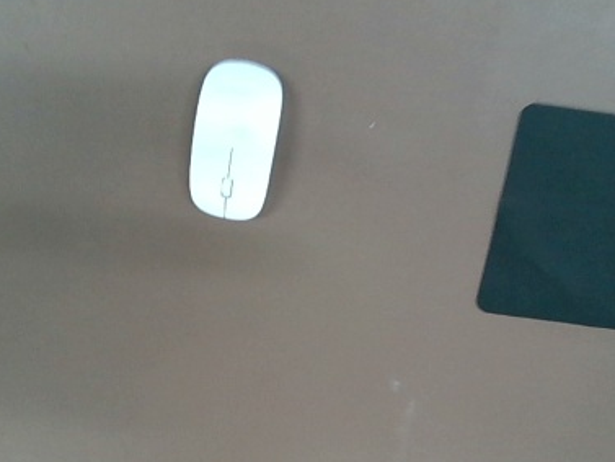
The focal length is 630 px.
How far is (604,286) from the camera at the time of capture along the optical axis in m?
0.485

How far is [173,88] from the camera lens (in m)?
0.456

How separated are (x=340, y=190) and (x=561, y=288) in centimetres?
18.9

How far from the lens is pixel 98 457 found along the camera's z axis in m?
0.558

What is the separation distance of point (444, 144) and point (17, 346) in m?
0.385

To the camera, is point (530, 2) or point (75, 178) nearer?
point (530, 2)

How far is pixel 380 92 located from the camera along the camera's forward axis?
450mm

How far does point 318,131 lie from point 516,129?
0.140 m

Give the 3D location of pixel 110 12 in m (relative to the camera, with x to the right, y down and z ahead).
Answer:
(-0.135, -0.149, 0.442)

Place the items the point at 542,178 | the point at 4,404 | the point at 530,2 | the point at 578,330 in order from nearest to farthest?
the point at 530,2, the point at 542,178, the point at 578,330, the point at 4,404

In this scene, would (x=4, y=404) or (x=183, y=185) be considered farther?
(x=4, y=404)

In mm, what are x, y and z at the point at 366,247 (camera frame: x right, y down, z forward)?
(45, 13, 485)

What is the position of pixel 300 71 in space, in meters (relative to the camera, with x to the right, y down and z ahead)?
(-0.005, -0.110, 0.448)

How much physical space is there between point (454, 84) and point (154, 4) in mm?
212

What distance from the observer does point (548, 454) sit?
535 mm

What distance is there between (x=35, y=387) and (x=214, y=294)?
0.613 ft

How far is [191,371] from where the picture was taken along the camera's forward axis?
0.526 metres

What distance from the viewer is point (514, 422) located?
1.726ft

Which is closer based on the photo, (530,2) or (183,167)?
(530,2)

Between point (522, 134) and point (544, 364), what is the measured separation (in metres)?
0.190

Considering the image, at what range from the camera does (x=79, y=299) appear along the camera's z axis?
511 millimetres

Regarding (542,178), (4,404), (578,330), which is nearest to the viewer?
(542,178)

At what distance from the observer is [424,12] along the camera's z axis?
1.419 feet
